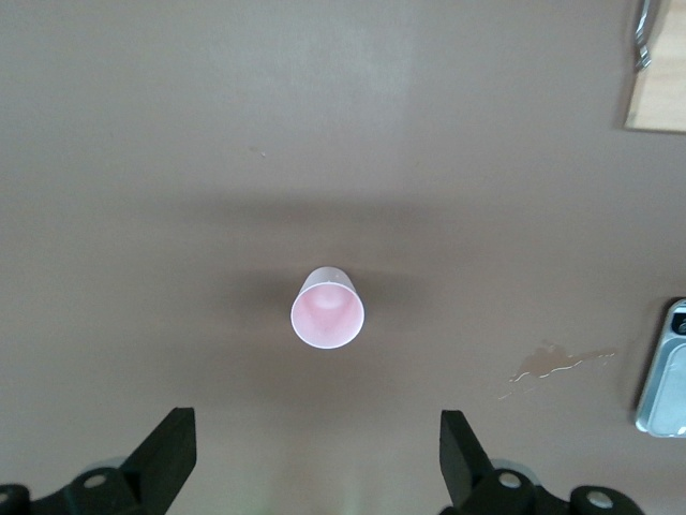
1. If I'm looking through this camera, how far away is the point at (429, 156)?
The point at (429, 156) sits about 46.8 cm away.
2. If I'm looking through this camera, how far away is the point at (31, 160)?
The point at (31, 160) sits about 45.2 cm away.
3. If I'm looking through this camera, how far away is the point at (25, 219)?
The point at (25, 219) sits about 47.2 cm away.
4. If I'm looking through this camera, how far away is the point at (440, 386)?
The point at (440, 386) sits about 56.7 cm away.
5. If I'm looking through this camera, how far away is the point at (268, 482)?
The point at (268, 482) sits about 60.8 cm away.
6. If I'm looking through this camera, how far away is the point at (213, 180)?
The point at (213, 180) sits about 46.7 cm away.
